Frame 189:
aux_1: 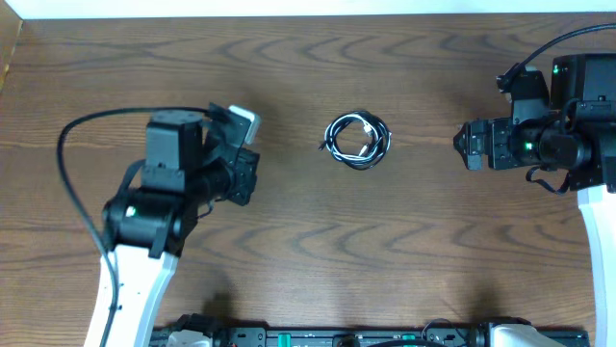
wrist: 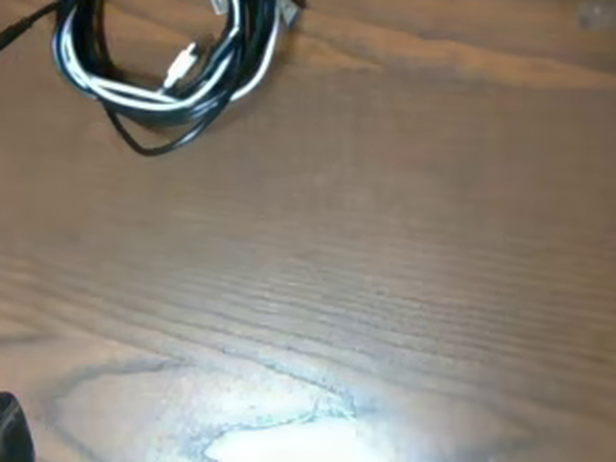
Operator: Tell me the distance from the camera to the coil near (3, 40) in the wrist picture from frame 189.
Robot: 16.4 in
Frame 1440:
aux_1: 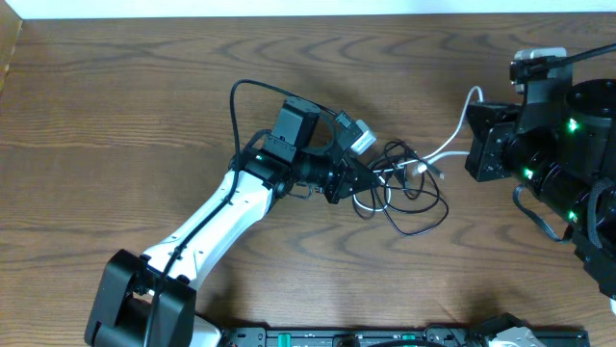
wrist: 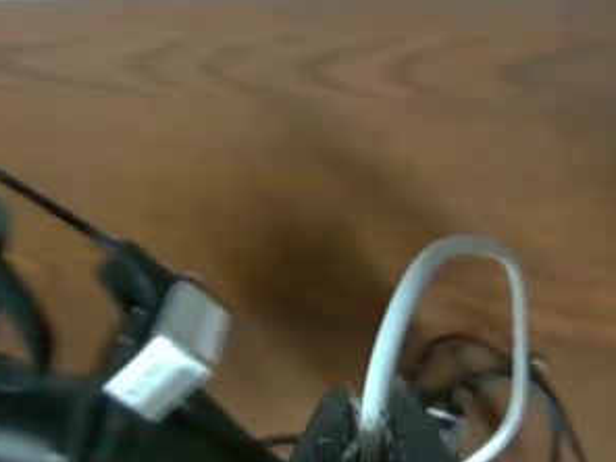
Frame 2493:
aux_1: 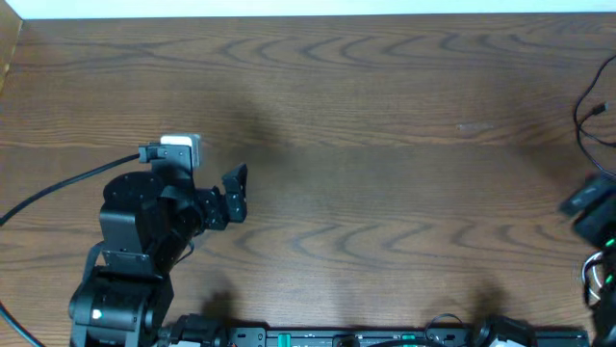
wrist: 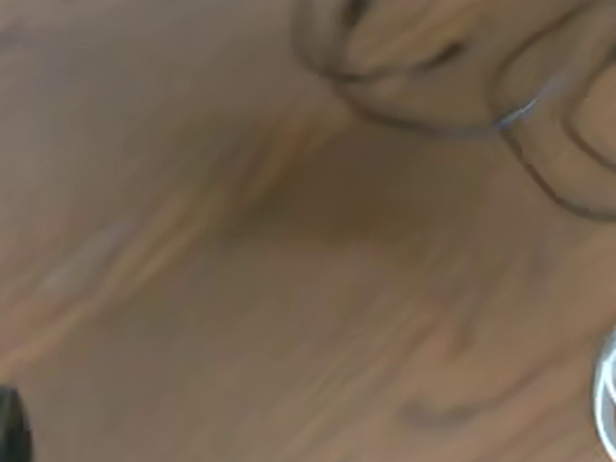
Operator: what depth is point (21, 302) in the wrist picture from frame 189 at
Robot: 16.4 in
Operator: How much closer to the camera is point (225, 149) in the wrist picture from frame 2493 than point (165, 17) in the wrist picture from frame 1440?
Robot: 10.0 in
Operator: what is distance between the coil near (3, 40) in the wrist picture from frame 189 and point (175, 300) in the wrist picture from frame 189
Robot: 7.6 in
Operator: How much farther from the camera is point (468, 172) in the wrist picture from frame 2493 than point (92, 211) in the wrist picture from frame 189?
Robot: 2.6 in
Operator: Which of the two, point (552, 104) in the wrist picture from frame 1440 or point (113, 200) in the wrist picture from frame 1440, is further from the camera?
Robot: point (113, 200) in the wrist picture from frame 1440
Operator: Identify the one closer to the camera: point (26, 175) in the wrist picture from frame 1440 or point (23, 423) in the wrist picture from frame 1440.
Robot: point (23, 423) in the wrist picture from frame 1440
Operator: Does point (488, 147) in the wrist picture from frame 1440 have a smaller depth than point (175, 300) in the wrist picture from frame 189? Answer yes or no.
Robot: no
